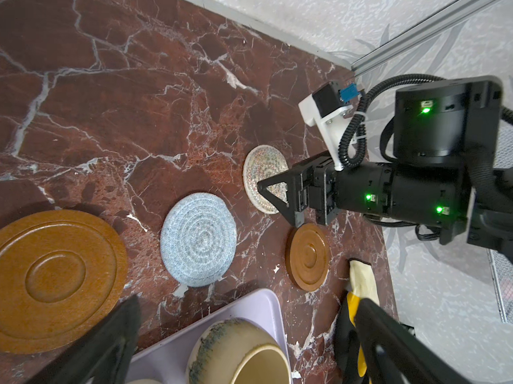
How much up-down offset separates the tray at 158,363 from the TCP's approach line in the tool frame? I need it in inches.
down 7.1
If I wanted my jaws lined up with the tray at 158,363, how far would I slide sideways? I need it in inches.
left 3.7
From the wrist camera, does the amber coaster at 309,252 show up left or right of the gripper?
right
